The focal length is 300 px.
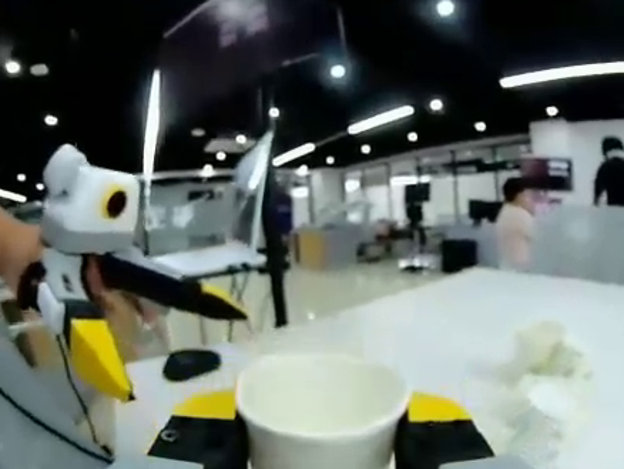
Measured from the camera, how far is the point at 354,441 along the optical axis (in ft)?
0.21

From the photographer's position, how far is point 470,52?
2.62 m

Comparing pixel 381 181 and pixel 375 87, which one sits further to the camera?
pixel 381 181

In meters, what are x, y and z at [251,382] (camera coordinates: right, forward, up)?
(-0.020, 0.091, -0.049)

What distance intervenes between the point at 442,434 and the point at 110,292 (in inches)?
10.70

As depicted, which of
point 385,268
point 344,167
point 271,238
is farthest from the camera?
point 344,167

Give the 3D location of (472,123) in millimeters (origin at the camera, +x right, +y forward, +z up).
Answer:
(2778, 4529, 2008)

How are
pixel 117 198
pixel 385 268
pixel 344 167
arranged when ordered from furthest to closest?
1. pixel 344 167
2. pixel 385 268
3. pixel 117 198

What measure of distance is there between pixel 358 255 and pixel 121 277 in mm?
5511

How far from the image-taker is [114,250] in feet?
0.70

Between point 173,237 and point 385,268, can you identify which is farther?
point 173,237

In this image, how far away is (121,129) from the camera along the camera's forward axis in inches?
156.78

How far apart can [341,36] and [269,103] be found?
0.27 meters

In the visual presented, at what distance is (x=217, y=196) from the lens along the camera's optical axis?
6.25 metres

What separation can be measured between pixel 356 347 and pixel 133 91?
4.00 metres

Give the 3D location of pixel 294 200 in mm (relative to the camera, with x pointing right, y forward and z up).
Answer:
(-344, 5856, 666)

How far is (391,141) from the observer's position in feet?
18.07

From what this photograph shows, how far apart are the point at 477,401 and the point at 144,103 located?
446.4cm

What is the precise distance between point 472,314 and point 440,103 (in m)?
3.91

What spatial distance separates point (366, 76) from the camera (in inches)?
137.78

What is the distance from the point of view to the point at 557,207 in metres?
0.83

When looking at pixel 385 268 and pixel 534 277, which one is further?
pixel 385 268

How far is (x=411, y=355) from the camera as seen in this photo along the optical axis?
17.21 inches
